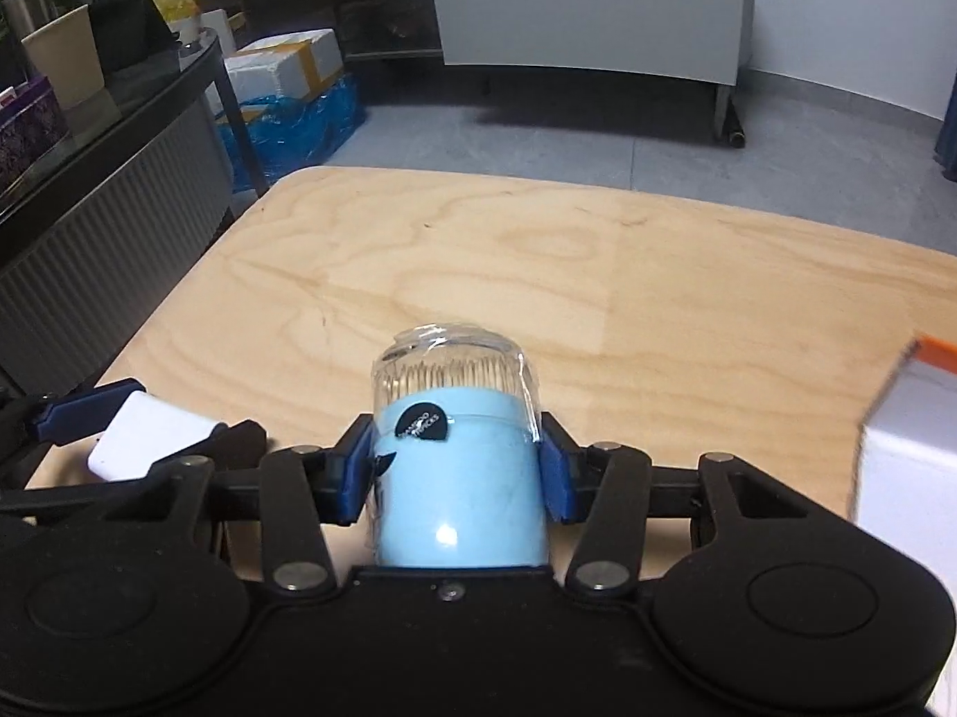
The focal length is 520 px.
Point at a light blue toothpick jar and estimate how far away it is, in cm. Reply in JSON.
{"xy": [457, 480], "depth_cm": 10.4}
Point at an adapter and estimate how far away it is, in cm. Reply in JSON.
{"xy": [150, 437], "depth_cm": 15.3}
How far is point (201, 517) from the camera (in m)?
0.070
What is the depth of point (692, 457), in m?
0.154
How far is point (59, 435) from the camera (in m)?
0.153
